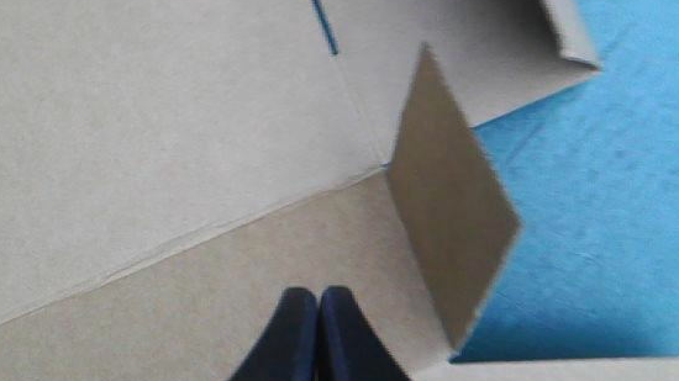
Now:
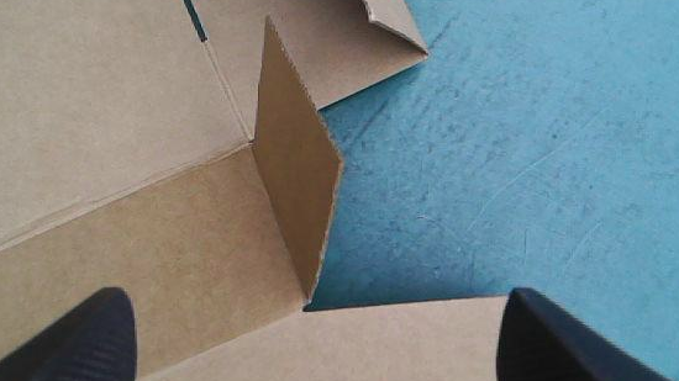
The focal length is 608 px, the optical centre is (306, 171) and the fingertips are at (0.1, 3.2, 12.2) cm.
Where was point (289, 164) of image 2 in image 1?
[439, 205]
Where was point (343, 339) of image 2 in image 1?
out of view
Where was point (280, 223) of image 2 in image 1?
[421, 263]
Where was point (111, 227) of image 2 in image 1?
[239, 255]
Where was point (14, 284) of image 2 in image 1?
[144, 310]
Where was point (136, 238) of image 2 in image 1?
[264, 268]
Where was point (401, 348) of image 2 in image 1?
out of view
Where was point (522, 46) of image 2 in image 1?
out of view
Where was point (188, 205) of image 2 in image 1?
[317, 234]
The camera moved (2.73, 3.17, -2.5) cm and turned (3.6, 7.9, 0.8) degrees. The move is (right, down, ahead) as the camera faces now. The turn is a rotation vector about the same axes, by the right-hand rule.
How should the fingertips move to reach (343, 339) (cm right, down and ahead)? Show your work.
Match in image 1: out of view, so can't triangulate
Estimated depth ~ 26.4 cm
Right of the camera = (x - centre x) * depth / focal length = (343 - 306) * 26.4 / 608 = 1.6 cm
Down from the camera = (y - centre y) * depth / focal length = (339 - 171) * 26.4 / 608 = 7.3 cm
From the fingertips = (right, down, depth) - fingertips = (1.6, 7.3, 26.4) - (0.1, 3.2, 12.2) = (1.5, 4.1, 14.2) cm
Between the fingers? no
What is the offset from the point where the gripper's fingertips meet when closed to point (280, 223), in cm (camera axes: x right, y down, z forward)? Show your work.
Match in image 1: (421, 263)
Lens distortion: small
With the camera's turn undone = (421, 263) rotated by (-3.6, -7.9, -0.8) degrees = (338, 300)
Shift in y = 300 - 223 = 77 px
Pixels from centre = 300 - 171 = 129 px
Depth = (focal length * move down - pixels from centre * move ahead) / shift = (608 * 3.17 - 129 * (-2.5)) / 77 = (1927.36 - (-322.5)) / 77 = 2249.86 / 77 = 29.2 cm
Right of the camera = (x - centre x) * depth / focal length = (280 - 306) * 29.2 / 608 = -1.2 cm
Down from the camera = (y - centre y) * depth / focal length = (223 - 171) * 29.2 / 608 = 2.5 cm
From the fingertips = (right, down, depth) - fingertips = (-1.2, 2.5, 29.2) - (0.1, 3.2, 12.2) = (-1.3, -0.7, 17.0) cm
Between the fingers? no
